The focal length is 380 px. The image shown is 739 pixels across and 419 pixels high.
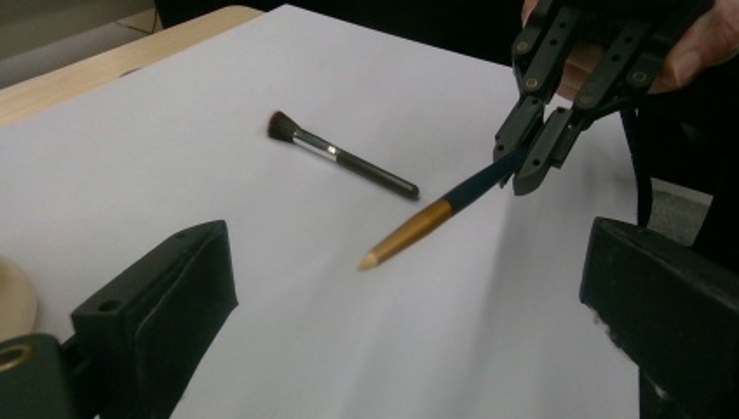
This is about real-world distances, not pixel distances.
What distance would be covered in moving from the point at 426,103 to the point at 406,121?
0.142 ft

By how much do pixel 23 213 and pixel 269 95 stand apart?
0.221m

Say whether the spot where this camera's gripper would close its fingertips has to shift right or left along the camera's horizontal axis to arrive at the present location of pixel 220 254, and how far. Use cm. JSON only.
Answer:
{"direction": "left", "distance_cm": 4.3}

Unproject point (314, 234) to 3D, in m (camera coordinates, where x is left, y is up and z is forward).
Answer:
(0.037, -0.018, 0.262)

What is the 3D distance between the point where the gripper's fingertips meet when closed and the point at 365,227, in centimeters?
15.9

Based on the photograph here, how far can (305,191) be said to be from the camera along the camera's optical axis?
0.957ft

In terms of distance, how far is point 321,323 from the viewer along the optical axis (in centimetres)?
21.7

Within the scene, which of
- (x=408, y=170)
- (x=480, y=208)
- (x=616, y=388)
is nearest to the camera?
(x=616, y=388)

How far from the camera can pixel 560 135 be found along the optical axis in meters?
0.163

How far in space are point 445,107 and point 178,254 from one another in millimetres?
367

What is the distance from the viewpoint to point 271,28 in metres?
0.500

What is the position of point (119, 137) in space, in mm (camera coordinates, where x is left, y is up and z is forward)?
(210, 61, 316)

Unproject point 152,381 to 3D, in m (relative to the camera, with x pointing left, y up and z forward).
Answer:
(0.036, -0.028, 0.062)

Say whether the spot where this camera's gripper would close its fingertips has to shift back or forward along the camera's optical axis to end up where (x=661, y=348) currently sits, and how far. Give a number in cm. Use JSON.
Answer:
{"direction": "back", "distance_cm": 4.4}

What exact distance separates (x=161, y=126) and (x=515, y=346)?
1.079 ft

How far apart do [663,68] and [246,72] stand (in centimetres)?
37.1

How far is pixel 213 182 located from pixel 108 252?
0.084 m

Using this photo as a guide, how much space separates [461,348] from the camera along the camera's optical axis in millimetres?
215

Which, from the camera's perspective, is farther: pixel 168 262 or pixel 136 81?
pixel 136 81

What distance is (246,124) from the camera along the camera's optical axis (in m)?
0.345

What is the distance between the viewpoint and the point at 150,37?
1.629 ft

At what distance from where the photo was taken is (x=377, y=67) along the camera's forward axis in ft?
1.478

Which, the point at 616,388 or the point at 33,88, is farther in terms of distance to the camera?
the point at 33,88

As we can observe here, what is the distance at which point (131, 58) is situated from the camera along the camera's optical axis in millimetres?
451

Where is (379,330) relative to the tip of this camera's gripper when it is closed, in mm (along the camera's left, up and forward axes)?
(4, -63, 105)

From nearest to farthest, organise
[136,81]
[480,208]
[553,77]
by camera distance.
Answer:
[553,77] → [480,208] → [136,81]
